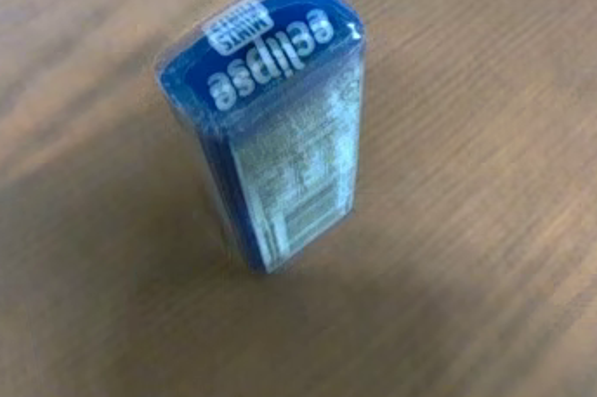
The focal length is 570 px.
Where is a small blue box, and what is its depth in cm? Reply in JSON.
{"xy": [261, 77], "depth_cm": 10.4}
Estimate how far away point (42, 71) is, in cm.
19.7
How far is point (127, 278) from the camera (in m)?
0.169
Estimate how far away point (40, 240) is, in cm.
17.3
